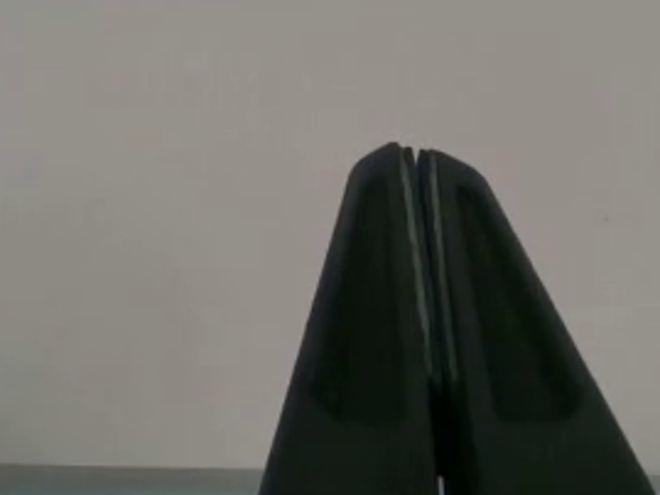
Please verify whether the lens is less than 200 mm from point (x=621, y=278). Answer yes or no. no
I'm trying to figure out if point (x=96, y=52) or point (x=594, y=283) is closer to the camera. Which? point (x=594, y=283)
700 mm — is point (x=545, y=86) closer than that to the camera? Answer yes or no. yes
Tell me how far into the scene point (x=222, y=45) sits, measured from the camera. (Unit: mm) ~488 mm
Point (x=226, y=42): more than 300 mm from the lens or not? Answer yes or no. yes
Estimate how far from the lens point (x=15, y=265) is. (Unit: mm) ~396 mm
